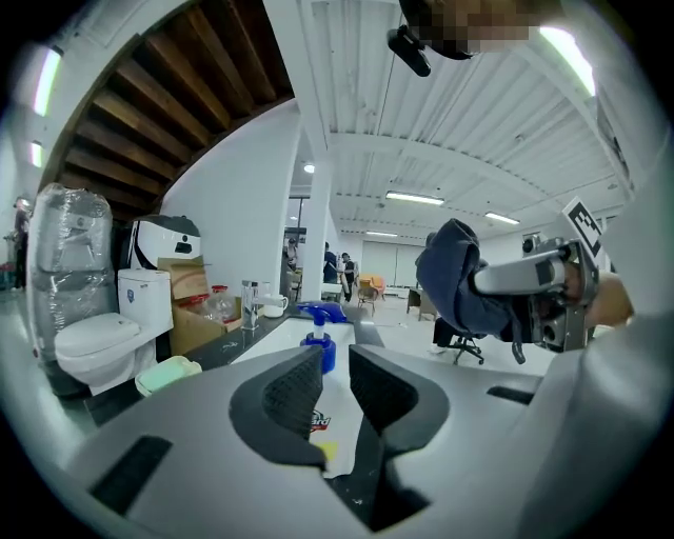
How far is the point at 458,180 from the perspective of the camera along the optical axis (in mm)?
2306

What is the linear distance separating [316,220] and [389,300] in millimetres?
4067

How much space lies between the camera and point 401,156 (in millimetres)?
1847

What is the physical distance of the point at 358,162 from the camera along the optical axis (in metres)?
2.364

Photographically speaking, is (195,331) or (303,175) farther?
(303,175)

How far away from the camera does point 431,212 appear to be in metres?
3.732

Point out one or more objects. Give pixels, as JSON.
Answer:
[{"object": "dispenser", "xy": [319, 342]}]

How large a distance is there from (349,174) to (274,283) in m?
2.561

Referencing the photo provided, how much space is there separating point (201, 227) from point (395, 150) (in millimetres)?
2416

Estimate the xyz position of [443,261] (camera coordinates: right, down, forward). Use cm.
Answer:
(10.2, -0.7, 13.5)

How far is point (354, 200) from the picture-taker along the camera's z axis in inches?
144.67

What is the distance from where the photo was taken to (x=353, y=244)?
483.8 cm

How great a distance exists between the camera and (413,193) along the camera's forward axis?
122.57 inches

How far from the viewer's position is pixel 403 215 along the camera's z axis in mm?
4085

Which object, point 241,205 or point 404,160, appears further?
point 404,160

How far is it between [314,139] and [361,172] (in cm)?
127.9

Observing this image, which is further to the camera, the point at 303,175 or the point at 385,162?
the point at 303,175

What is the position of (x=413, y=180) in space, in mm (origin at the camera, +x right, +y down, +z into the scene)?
(1470, -1712, 2655)
